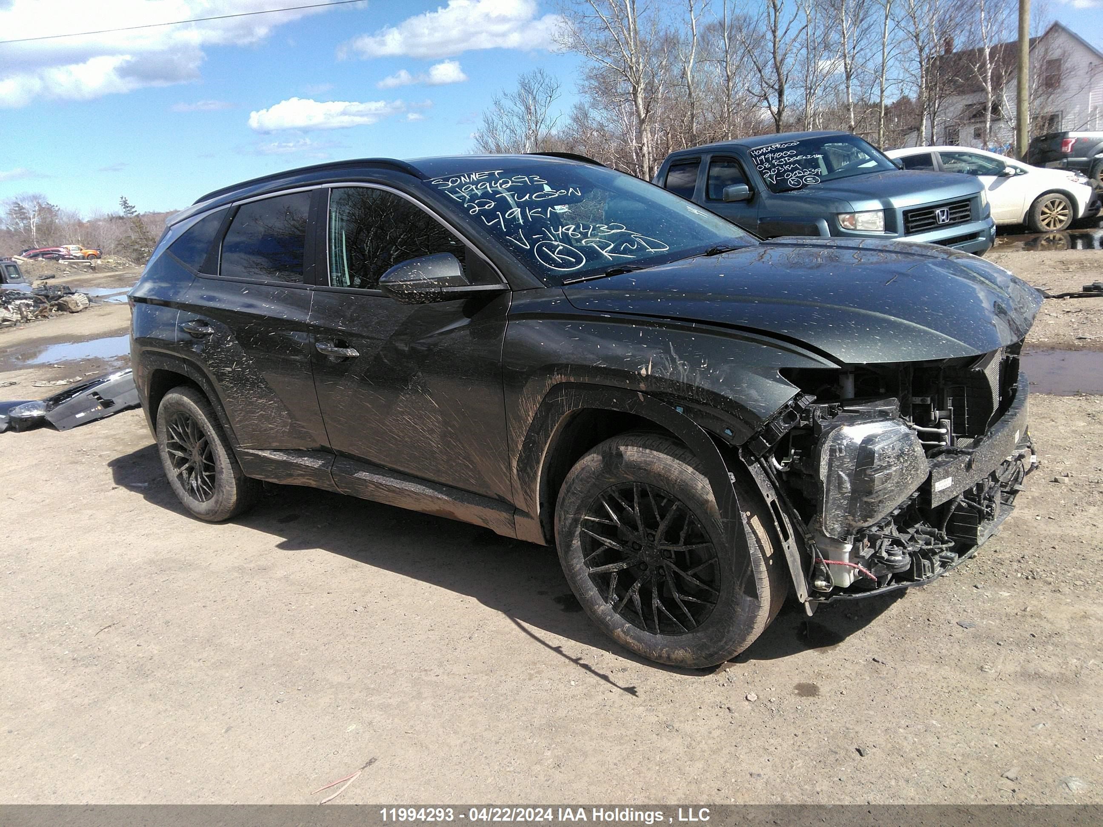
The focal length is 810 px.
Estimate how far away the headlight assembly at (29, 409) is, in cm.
800.0
